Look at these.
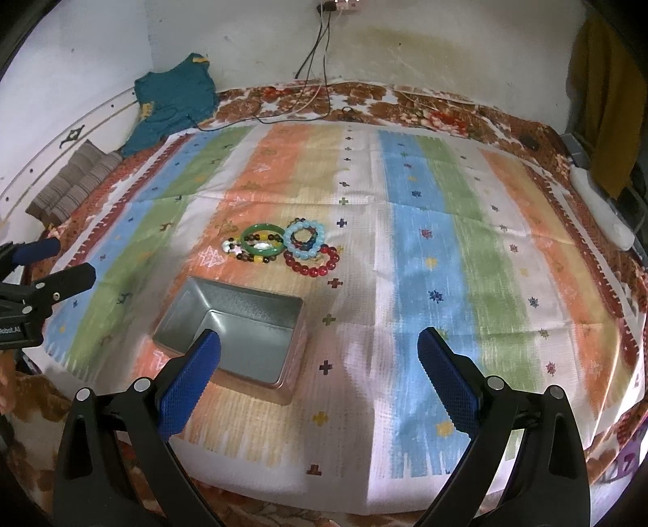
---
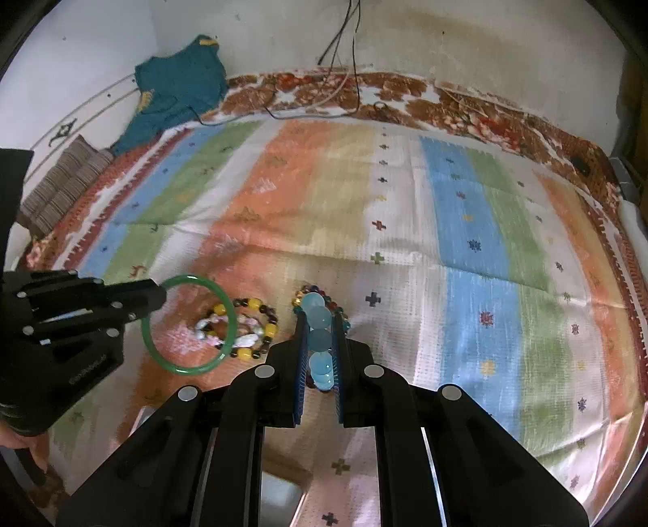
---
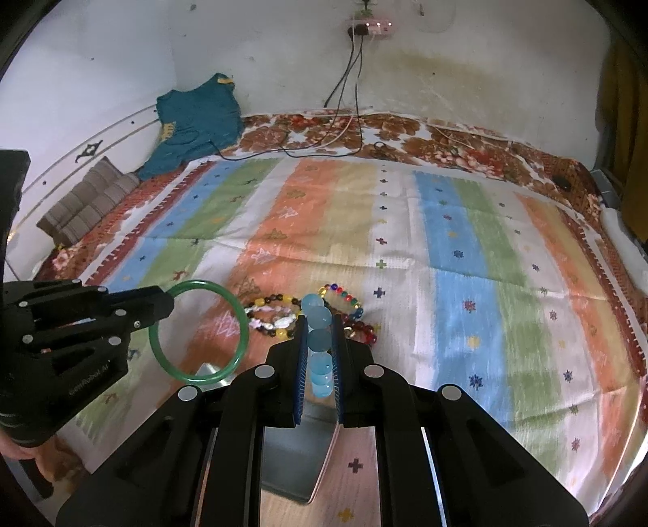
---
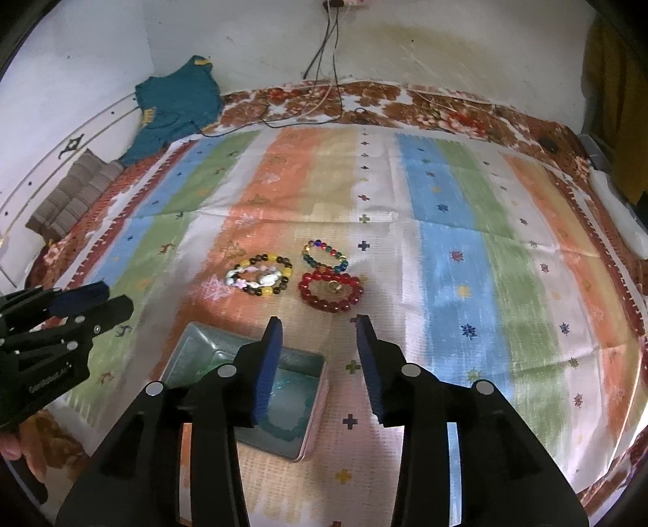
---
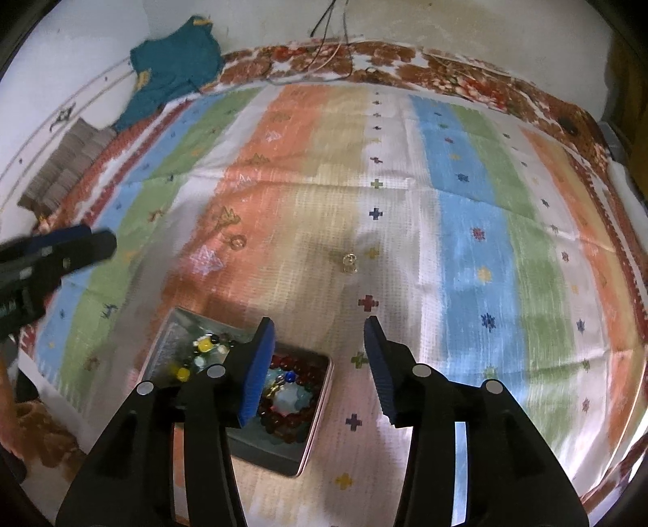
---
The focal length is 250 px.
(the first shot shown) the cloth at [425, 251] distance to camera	360 millimeters
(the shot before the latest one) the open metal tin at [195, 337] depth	219 millimeters
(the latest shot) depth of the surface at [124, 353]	207 millimeters
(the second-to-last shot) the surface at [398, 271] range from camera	316 millimeters
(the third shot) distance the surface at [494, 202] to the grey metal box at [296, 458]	681 millimeters
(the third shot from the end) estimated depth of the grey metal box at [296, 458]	194 millimeters
